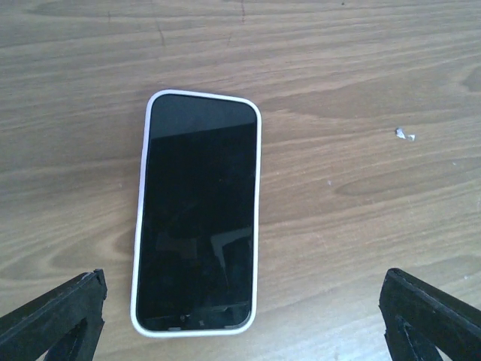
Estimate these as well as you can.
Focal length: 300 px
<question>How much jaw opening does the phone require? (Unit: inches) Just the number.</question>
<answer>2.9</answer>
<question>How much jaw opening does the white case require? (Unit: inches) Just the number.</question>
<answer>2.9</answer>
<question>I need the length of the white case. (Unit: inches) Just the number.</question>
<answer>6.0</answer>
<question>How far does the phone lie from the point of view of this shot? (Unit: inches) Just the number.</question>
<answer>7.1</answer>
